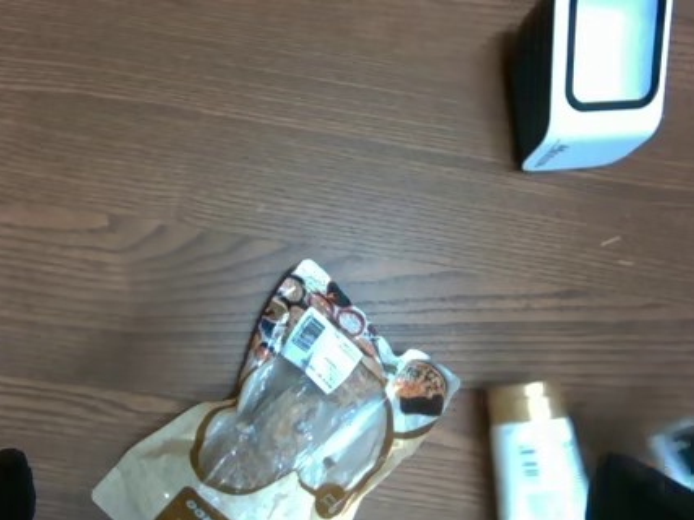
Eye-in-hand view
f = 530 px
* **the white box scanner at (x=590, y=46) L/R of the fingertips:** Right.
* **the snack bag at (x=238, y=488) L/R of the fingertips:** Left.
* **Own-frame vertical gripper shift toward the white box scanner at (x=590, y=46):** Up.
